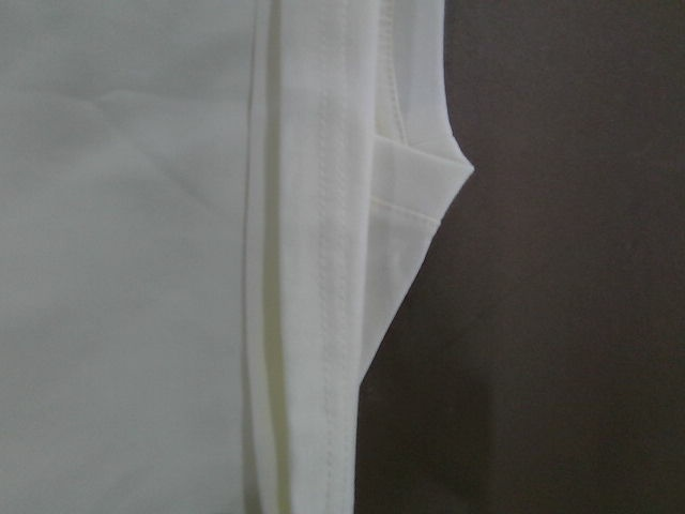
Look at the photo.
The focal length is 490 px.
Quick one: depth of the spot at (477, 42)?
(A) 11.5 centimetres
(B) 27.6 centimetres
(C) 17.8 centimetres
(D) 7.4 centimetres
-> C
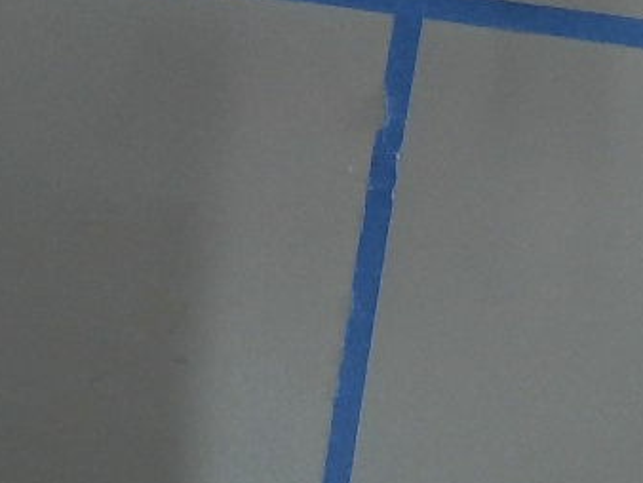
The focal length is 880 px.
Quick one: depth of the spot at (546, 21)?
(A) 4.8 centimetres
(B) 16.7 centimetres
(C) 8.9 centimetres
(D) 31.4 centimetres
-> D
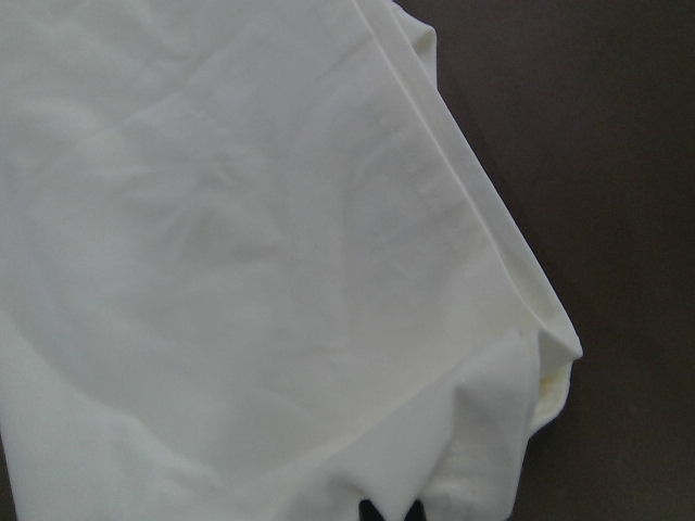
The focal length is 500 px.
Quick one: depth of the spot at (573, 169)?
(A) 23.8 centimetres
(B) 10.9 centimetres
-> A
